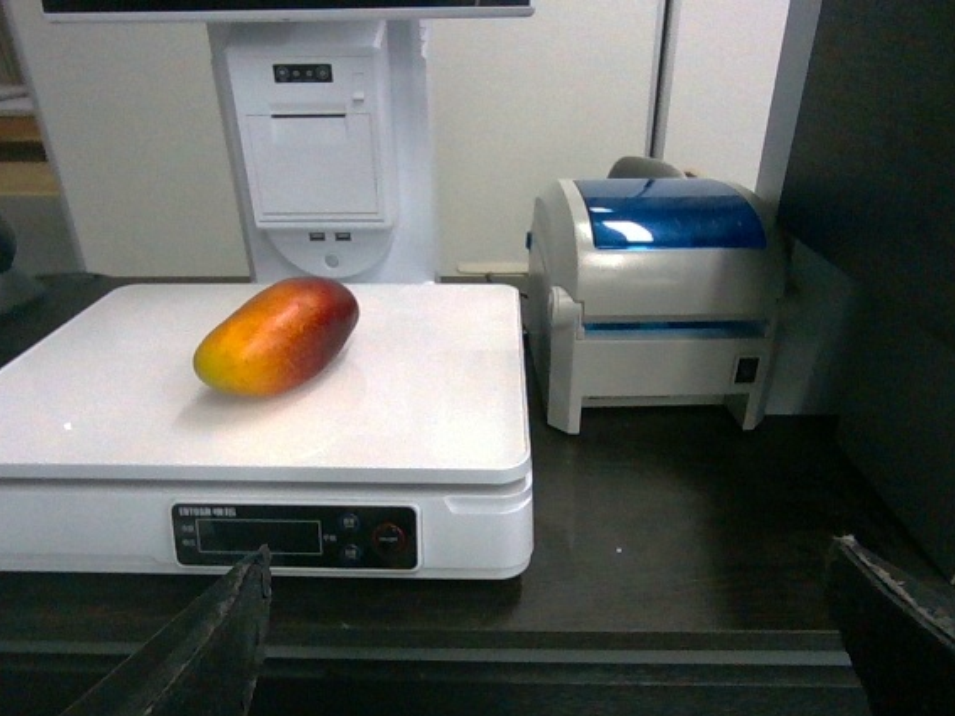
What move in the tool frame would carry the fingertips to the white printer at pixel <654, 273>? right: 4.3 inches, then down: 3.2 inches, then forward: 15.4 inches
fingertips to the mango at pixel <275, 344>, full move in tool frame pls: left: 5.1 inches, then down: 3.5 inches, then forward: 11.0 inches
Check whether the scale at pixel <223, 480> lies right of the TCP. no
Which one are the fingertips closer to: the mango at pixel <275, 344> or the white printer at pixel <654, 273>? mango
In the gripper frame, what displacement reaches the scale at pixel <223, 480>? left: 5.8 inches, then down: 5.4 inches, then forward: 8.4 inches
